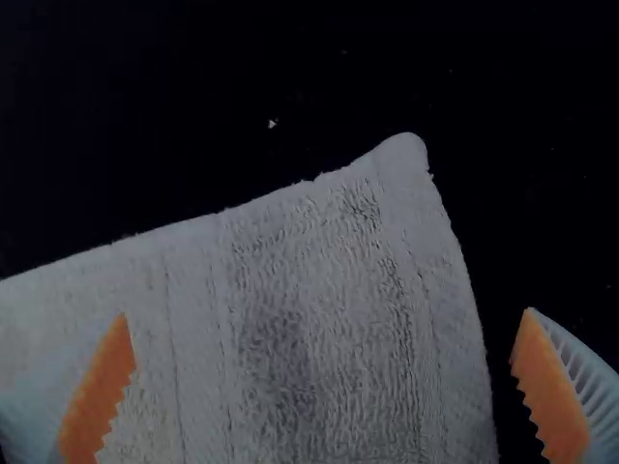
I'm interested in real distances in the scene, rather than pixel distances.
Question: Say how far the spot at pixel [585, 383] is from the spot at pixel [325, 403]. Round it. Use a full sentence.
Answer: The straight-line distance between the spot at pixel [585, 383] and the spot at pixel [325, 403] is 0.06 m.

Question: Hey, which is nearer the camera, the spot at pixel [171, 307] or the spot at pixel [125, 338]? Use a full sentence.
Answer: In this photo, of the spot at pixel [171, 307] and the spot at pixel [125, 338], the one closer to the camera is the spot at pixel [125, 338].

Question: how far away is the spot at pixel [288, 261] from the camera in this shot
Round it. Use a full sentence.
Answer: The spot at pixel [288, 261] appears at a camera distance of 0.14 m.

